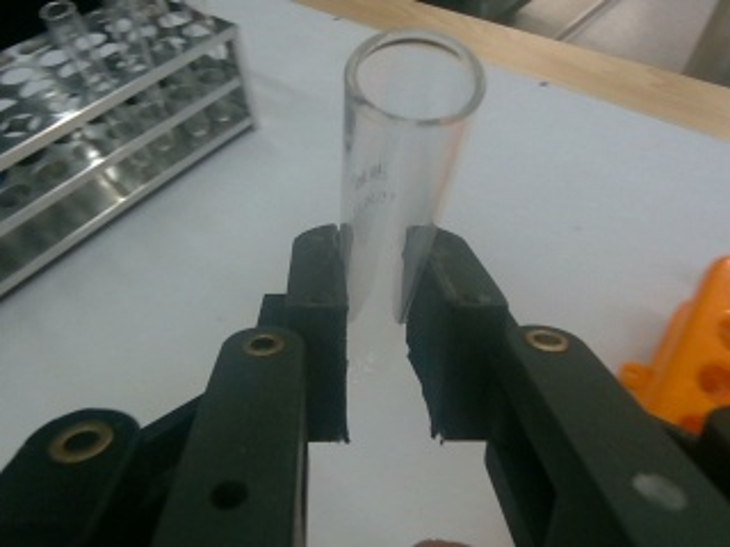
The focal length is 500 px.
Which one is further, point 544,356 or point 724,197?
point 724,197

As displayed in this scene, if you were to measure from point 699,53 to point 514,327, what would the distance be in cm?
160.1

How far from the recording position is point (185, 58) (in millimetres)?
276

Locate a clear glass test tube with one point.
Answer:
(402, 172)

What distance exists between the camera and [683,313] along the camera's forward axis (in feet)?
0.663

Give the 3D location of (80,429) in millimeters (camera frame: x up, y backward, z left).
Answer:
(-19, -59, 35)

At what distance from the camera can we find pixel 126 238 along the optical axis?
0.285 m

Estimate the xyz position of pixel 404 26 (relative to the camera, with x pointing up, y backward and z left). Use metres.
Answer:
(0.234, -0.469, -0.037)

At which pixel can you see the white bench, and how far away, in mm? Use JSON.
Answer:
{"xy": [585, 194], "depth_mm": 293}

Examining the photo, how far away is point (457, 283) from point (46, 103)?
0.260 meters

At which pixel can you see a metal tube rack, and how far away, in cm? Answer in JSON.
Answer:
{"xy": [28, 147], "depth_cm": 23.0}

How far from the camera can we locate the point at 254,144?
0.336m

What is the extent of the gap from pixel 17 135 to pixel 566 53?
410 millimetres

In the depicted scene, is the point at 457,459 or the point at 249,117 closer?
the point at 457,459

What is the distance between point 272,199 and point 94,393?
0.145 m

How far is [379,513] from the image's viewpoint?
19.0 cm

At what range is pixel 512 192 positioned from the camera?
0.297 meters

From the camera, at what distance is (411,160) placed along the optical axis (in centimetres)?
6.4

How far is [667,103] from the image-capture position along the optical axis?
0.378 metres

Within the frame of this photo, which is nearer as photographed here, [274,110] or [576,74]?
[274,110]
